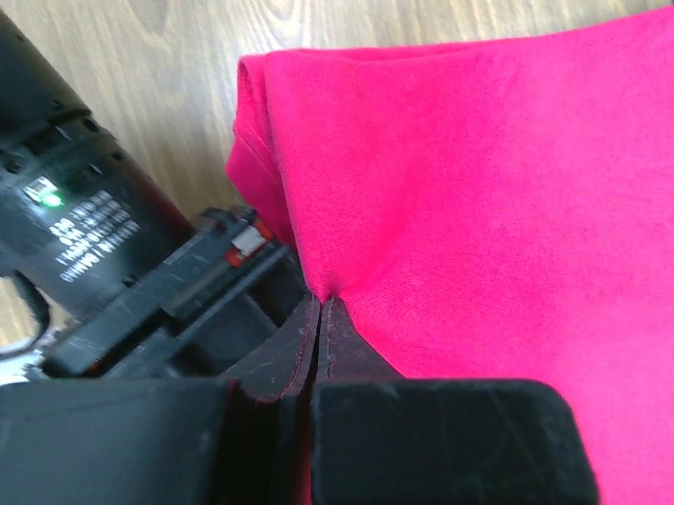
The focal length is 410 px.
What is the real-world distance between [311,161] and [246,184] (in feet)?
0.157

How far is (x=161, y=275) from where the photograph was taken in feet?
0.447

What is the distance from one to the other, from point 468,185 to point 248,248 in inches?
4.20

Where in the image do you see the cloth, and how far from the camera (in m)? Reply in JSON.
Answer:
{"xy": [495, 200], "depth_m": 0.193}

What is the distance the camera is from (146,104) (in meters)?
0.223

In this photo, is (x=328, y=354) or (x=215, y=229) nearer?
(x=328, y=354)

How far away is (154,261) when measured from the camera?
0.473 ft

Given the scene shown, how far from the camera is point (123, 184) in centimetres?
14.4

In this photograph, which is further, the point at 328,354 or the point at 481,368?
the point at 481,368

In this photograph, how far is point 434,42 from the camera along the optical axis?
0.686ft

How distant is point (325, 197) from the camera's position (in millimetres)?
157

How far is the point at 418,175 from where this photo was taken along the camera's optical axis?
18.9 cm

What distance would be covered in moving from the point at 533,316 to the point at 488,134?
8.9 centimetres

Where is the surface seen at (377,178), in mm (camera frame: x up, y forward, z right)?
(34, 176, 16)

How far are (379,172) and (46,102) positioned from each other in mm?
121

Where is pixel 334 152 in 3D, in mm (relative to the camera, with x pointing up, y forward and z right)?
(43, 167, -2)

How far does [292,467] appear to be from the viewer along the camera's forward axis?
0.062 m
